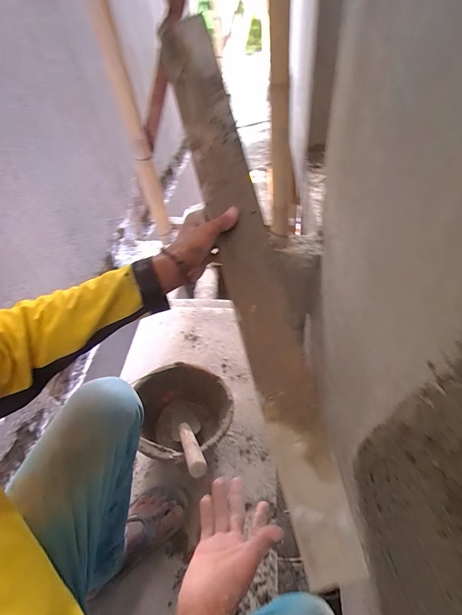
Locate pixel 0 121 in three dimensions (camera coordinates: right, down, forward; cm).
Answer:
(-63.8, -51.4, 85.5)

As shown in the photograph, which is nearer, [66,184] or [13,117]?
[13,117]

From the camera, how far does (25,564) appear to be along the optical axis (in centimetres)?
31.1

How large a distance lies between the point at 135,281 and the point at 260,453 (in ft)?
2.047

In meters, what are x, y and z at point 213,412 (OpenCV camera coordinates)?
(-0.049, 0.299, 0.876)

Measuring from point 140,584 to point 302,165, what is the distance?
7.344 ft

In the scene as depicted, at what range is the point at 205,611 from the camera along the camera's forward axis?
1.072 ft

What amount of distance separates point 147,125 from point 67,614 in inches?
55.23

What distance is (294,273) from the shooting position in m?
1.494

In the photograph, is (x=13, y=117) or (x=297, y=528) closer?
(x=297, y=528)

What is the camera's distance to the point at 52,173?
3.565 ft

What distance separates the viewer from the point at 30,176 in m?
0.980

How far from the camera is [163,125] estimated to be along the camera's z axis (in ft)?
7.360

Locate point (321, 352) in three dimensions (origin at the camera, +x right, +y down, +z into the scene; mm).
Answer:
(338, 168, 1163)

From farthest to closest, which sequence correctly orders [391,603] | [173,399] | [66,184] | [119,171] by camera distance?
[119,171], [66,184], [173,399], [391,603]

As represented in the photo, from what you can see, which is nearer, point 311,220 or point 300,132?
point 311,220

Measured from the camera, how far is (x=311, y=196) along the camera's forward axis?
5.678 feet

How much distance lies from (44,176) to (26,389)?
946 mm

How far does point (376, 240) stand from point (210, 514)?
605mm

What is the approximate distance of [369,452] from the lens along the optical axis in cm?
70.4

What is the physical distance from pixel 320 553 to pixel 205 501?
0.531 feet

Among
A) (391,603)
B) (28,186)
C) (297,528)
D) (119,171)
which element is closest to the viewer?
(297,528)

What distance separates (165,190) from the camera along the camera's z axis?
2.321 meters
